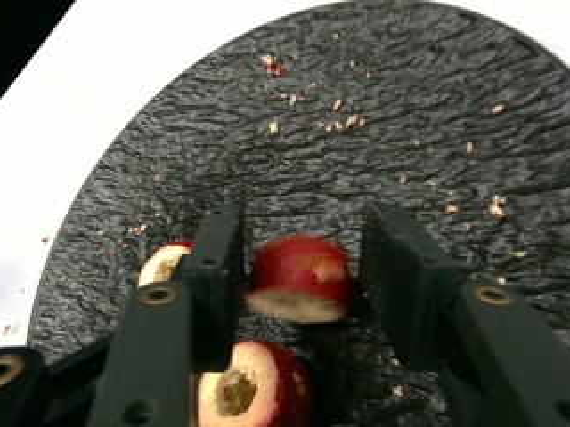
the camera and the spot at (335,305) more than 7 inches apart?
No
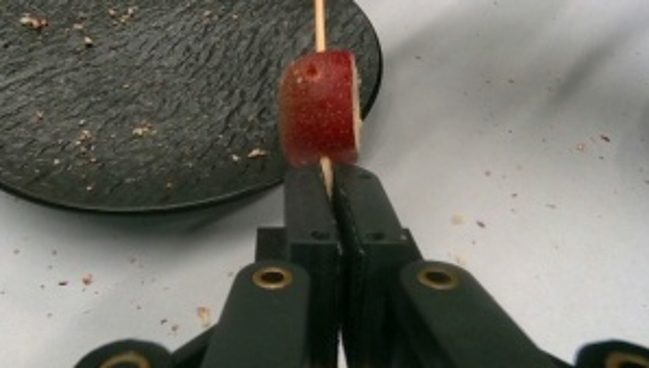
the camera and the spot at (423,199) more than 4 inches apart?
Yes
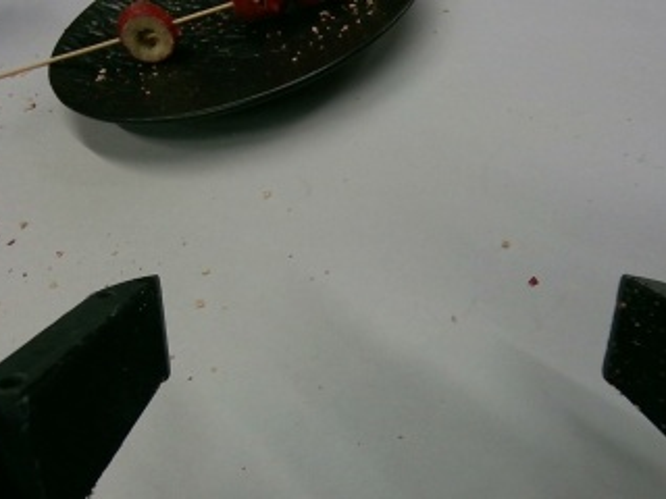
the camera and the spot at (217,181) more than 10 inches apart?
No
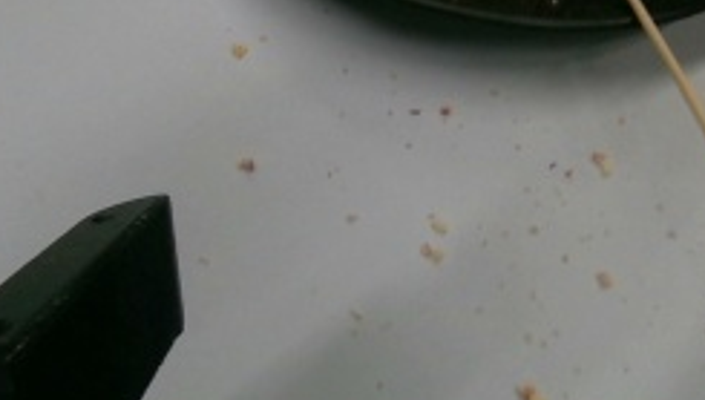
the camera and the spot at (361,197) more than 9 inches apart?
No
